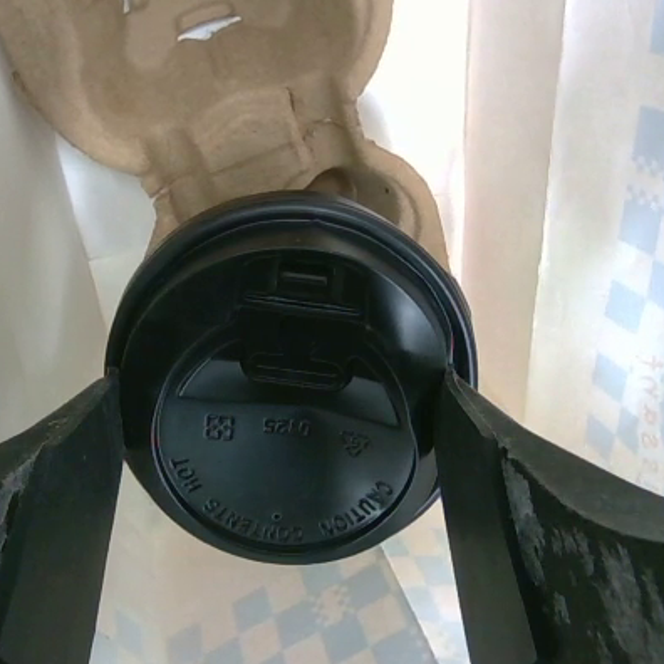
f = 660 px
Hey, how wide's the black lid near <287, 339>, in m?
0.07m
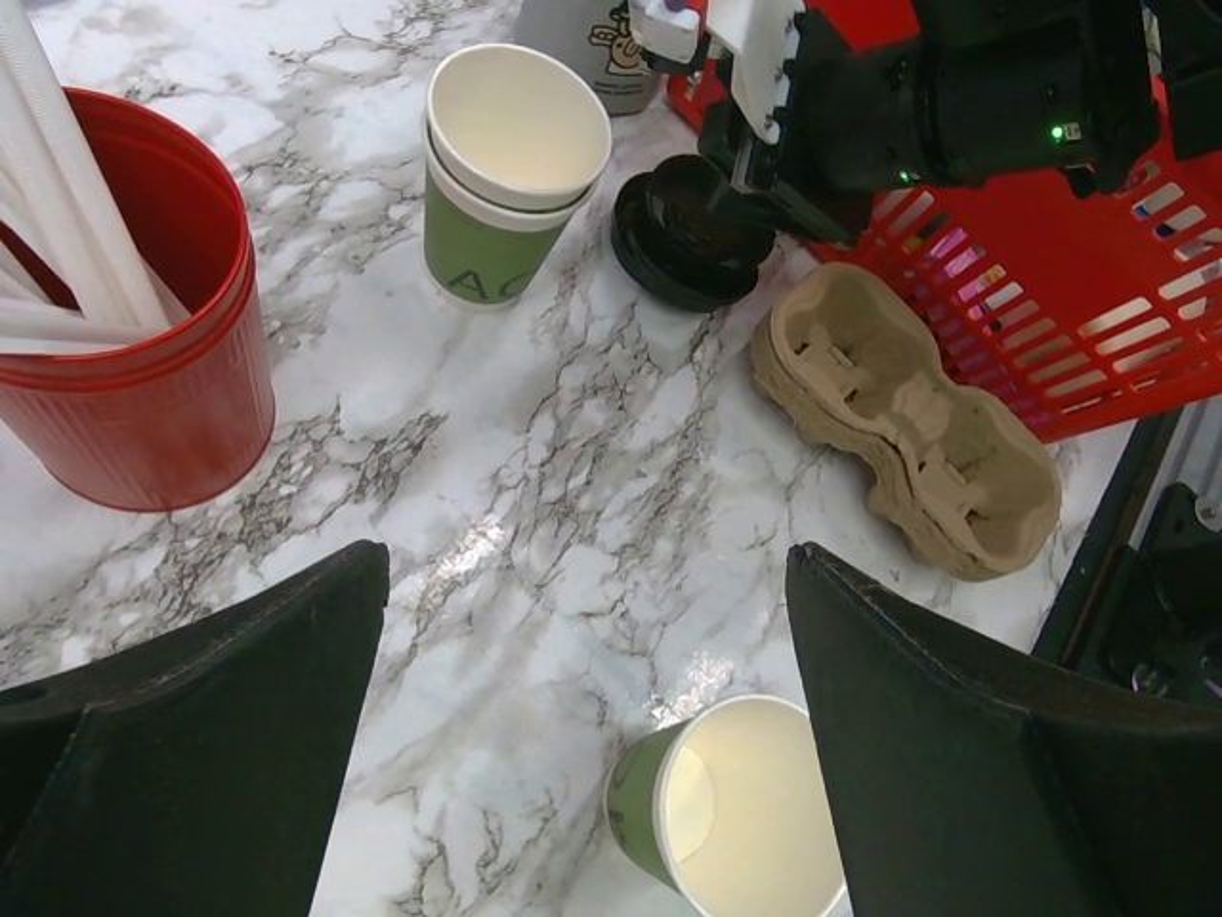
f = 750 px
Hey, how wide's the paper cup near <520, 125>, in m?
0.09m
